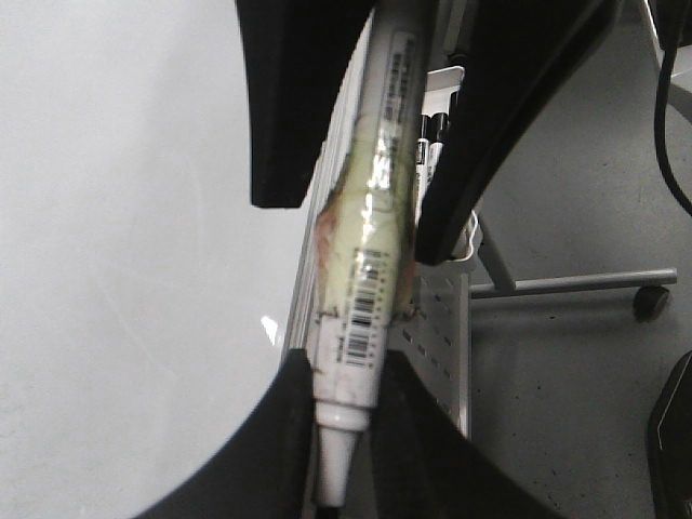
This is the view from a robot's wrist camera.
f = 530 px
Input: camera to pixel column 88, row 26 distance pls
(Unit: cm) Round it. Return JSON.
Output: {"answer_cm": 32}
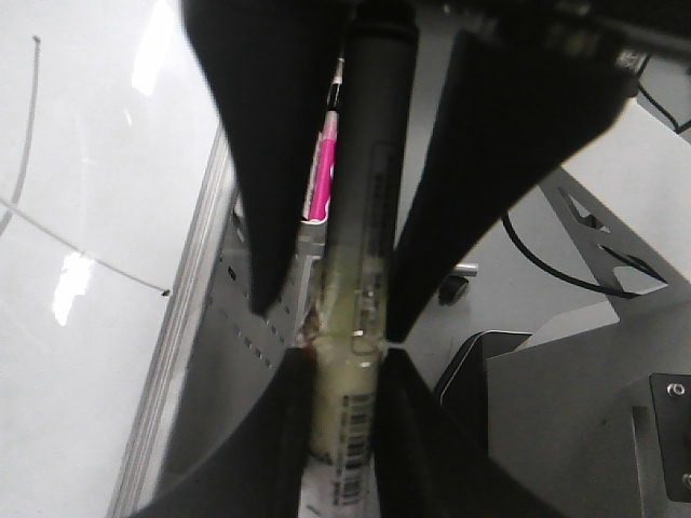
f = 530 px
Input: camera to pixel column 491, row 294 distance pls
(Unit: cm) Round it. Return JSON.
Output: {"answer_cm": 122}
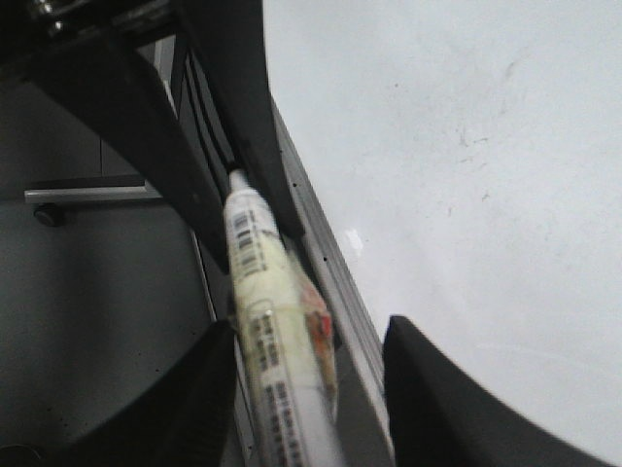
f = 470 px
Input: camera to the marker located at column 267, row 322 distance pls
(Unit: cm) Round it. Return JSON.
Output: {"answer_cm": 9}
